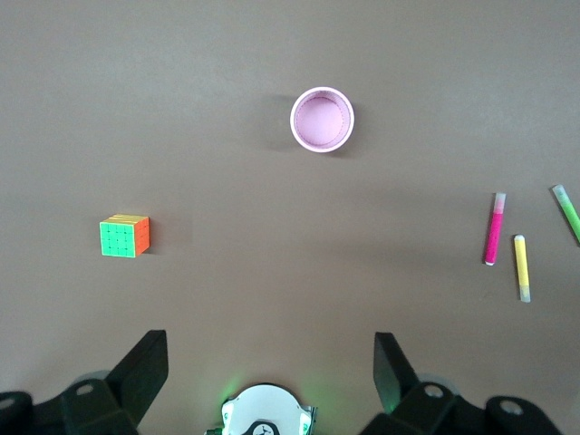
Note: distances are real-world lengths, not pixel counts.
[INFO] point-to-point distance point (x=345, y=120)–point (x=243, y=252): 296 mm
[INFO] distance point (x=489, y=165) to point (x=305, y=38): 372 mm
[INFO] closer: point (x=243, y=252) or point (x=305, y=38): point (x=305, y=38)
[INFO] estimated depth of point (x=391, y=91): 569 mm
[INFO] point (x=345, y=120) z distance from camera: 535 mm
